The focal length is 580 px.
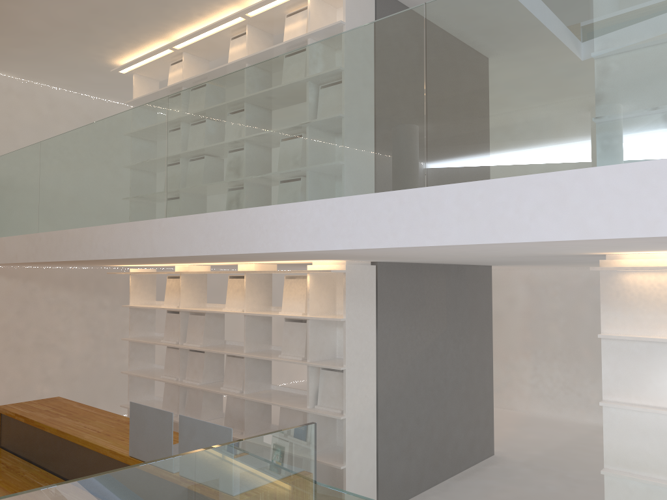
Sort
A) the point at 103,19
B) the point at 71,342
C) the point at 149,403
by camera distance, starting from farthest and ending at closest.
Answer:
the point at 71,342, the point at 149,403, the point at 103,19

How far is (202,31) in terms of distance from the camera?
4926mm

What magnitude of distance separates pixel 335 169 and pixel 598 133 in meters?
1.13

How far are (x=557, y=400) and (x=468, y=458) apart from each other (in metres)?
2.43

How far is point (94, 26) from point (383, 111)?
3.70m

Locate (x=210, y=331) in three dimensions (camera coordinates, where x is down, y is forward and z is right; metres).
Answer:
(0.72, 5.14, -1.10)

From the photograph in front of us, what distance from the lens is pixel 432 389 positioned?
15.6ft

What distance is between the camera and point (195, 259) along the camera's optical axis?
3722 mm

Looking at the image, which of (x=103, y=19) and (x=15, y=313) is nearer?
(x=103, y=19)

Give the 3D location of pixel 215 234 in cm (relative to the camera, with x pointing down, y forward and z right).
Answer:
(-8, 297, -61)

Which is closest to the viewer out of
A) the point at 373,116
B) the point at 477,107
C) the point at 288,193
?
the point at 477,107

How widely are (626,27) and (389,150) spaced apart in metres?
0.95

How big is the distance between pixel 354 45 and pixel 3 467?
406cm

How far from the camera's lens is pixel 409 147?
235 cm

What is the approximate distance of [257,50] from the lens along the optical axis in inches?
191

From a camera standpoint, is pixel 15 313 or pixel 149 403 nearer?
pixel 149 403

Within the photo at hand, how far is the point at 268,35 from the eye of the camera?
496 cm

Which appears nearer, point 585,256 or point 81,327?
point 585,256

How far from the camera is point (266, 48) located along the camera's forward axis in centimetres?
449

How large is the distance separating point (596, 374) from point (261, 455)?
556 centimetres

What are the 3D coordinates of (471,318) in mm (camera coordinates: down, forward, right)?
(625, 5300, 1264)

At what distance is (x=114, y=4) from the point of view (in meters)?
4.61

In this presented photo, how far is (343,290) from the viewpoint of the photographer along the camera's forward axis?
13.0ft
